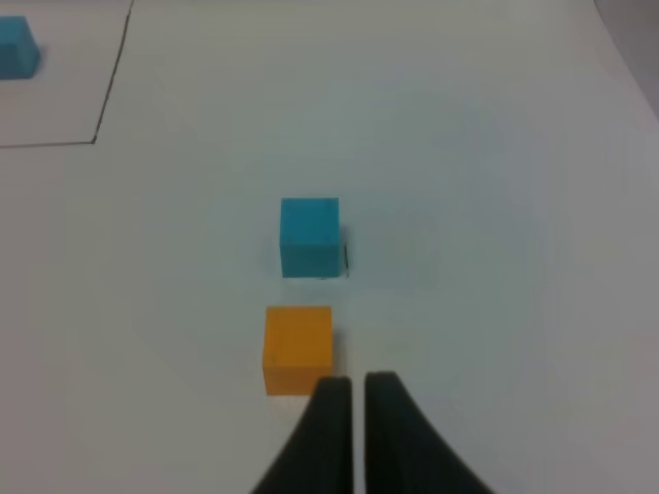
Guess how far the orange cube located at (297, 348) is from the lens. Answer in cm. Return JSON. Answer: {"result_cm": 36.6}
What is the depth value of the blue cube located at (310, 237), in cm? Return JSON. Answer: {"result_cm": 41.7}
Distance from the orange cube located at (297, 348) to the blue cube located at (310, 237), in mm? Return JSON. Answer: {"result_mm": 84}
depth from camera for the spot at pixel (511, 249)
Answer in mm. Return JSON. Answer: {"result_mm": 462}
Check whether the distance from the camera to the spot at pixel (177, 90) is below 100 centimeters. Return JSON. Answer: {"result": true}
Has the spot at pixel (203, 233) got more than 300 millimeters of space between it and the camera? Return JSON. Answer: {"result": true}
